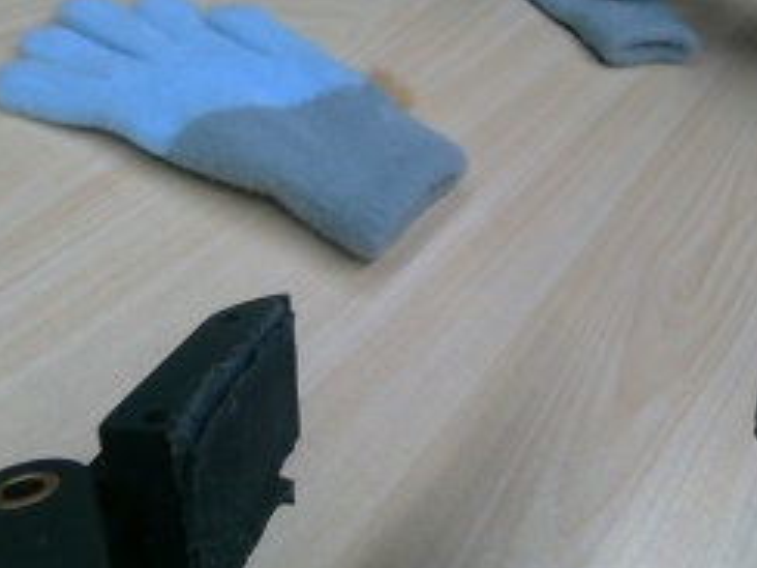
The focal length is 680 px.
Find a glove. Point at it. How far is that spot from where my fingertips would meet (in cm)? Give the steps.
Where the fingertips would meet: pixel (529, 339), depth: about 11.4 cm
Glove: pixel (209, 85), depth: about 20.2 cm
Forward = object depth - fingertip depth = 20.2 - 11.4 = 8.8 cm
Right of the fingertips: about -8.9 cm
Down from the fingertips: about -7.1 cm
Straight-line distance = sqrt(forward^2 + right^2 + down^2) = sqrt(8.8^2 + (-8.9)^2 + (-7.1)^2) = 14.4 cm
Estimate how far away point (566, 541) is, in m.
0.159
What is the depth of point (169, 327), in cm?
16.4
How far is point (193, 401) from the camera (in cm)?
6.9
